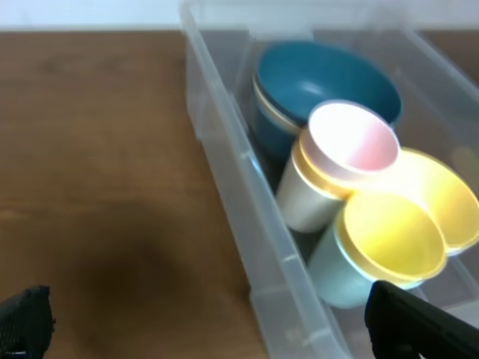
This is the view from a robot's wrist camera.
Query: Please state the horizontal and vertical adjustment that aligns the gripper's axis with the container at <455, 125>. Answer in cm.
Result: Right 26.7 cm and down 2.5 cm
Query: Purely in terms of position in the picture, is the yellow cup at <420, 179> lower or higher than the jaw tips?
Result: Higher
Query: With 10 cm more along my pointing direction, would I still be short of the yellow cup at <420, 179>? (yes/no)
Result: Yes
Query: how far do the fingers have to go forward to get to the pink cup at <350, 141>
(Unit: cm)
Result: Roughly 19.4 cm
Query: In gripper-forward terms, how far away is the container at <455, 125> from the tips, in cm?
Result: Roughly 26.8 cm
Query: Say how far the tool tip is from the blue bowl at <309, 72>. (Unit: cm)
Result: Roughly 40.2 cm
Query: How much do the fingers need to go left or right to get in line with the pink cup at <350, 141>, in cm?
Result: Right 12.4 cm
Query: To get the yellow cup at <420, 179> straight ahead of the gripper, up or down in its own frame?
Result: Down
